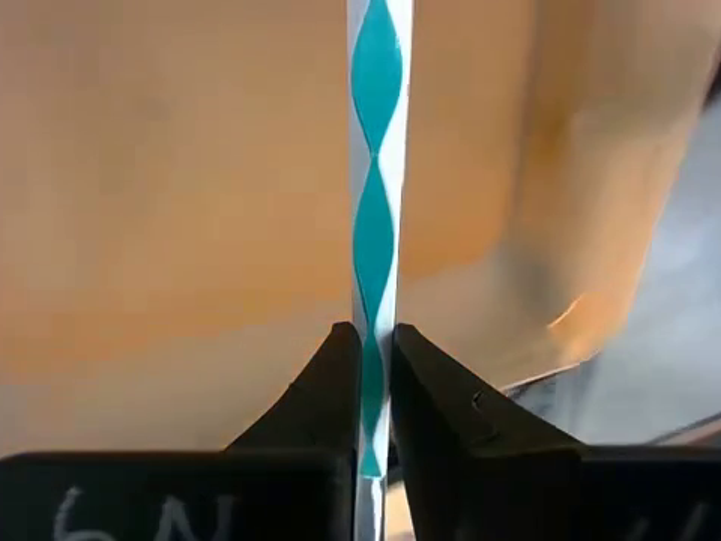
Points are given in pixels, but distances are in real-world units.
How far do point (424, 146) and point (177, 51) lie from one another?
100mm

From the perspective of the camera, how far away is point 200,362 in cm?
21.8

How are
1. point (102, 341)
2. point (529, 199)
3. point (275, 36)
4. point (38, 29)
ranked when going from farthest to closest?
1. point (529, 199)
2. point (102, 341)
3. point (275, 36)
4. point (38, 29)

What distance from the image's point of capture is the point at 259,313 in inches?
8.61

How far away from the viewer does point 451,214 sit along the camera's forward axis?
227mm

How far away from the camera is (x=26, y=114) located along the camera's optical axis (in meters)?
0.141

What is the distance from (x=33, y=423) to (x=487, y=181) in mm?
226

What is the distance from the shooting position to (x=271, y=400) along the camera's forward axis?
24.2 centimetres

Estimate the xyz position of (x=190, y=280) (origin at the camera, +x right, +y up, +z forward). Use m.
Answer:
(-0.071, -0.004, 0.199)

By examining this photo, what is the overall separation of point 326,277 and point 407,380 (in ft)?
0.453

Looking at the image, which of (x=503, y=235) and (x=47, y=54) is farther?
(x=503, y=235)

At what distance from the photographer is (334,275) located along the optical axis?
0.734 feet

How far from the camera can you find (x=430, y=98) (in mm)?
191

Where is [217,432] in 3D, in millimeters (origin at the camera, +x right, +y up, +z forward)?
(-71, -80, 240)

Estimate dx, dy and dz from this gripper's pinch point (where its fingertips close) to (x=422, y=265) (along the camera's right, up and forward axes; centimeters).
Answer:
(2.4, 2.0, 12.6)

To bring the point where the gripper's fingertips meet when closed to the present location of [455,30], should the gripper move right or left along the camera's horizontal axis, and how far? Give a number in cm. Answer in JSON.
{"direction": "right", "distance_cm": 2.9}

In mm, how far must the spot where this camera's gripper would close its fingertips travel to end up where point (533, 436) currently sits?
50

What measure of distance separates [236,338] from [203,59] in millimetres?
120

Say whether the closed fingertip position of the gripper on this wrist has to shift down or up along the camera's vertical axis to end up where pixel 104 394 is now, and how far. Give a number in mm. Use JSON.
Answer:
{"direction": "down", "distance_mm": 37}

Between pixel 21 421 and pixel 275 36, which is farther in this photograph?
pixel 21 421

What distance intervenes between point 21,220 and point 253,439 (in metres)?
0.149

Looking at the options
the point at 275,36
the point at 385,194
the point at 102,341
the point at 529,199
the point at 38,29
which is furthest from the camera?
the point at 529,199

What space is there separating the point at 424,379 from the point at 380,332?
2.1 centimetres

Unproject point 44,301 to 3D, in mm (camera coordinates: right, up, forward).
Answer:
(-121, -12, 180)

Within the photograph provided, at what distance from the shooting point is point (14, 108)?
13.8 centimetres

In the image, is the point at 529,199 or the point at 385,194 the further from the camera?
the point at 529,199

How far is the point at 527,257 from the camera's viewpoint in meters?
0.241
